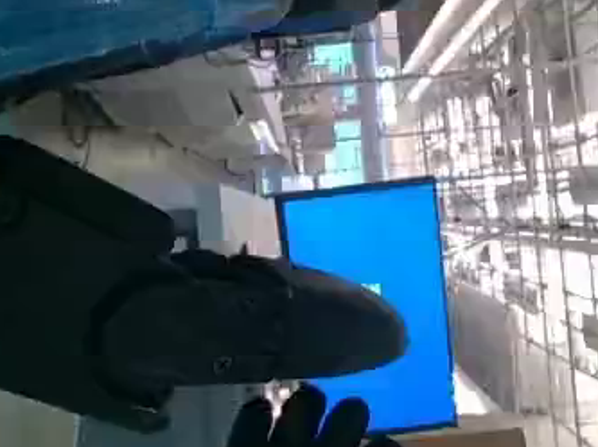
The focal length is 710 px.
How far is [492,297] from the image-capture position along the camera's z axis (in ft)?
20.498

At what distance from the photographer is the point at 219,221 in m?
1.496

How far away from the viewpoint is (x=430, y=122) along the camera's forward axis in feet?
20.404

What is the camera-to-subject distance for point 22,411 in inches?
17.16

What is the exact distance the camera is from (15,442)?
0.428m

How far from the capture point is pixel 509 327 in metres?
6.048

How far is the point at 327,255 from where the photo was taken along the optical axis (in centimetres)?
158.7

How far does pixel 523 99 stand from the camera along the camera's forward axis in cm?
576.7

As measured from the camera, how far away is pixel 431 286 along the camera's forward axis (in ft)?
5.233
